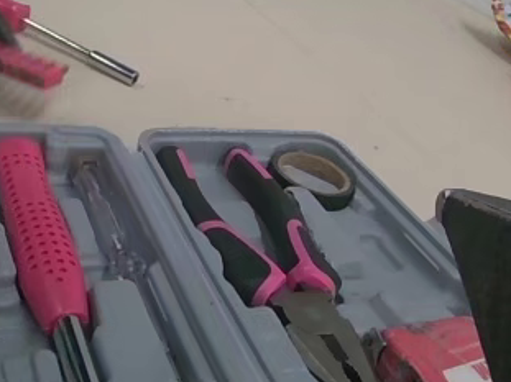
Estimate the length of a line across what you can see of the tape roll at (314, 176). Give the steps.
Actual size ≈ 4.3 cm
Opposite edges: (275, 155), (351, 196)
Size in the image = sqrt((351 - 275)^2 + (196 - 155)^2) = 86 px
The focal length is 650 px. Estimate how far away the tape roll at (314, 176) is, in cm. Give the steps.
Distance from the camera = focal length * actual size / size in the image = 650 * 4.3 / 86 = 32.5 cm
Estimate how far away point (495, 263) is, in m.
0.085
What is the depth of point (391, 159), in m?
0.391
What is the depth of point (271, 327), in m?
0.216
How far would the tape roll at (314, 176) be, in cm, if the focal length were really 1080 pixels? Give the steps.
Distance from the camera = focal length * actual size / size in the image = 1080 * 4.3 / 86 = 54.0 cm
